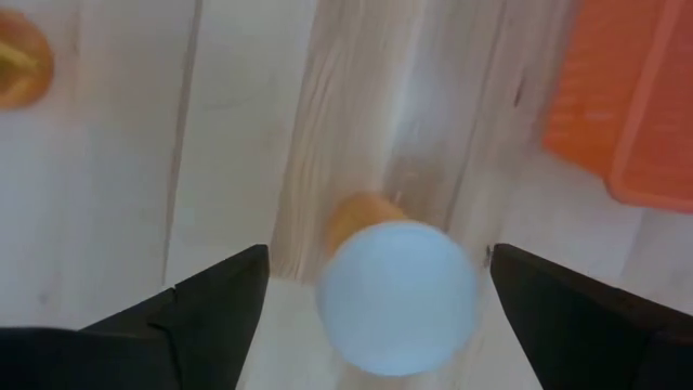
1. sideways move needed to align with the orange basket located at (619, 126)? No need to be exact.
Right by 7 centimetres
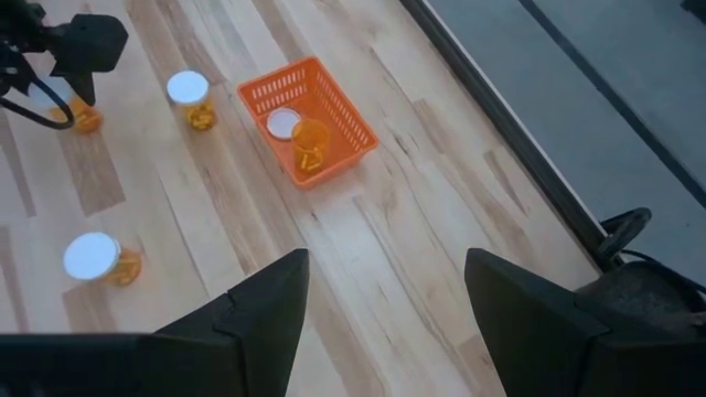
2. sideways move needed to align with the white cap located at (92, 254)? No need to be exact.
Left by 26 centimetres
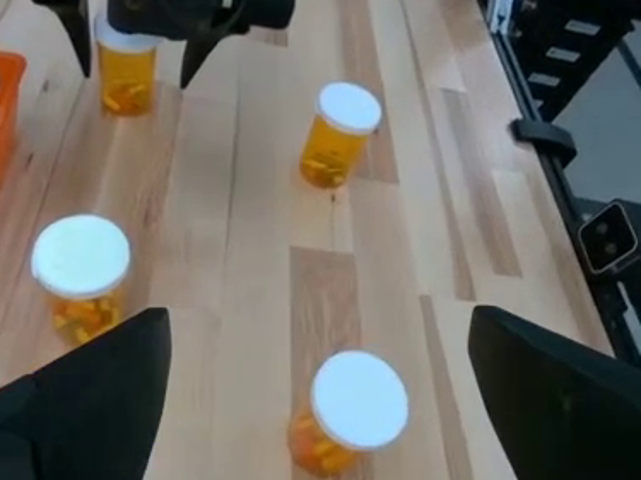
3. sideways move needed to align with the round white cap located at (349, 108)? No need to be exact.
Right by 4 centimetres
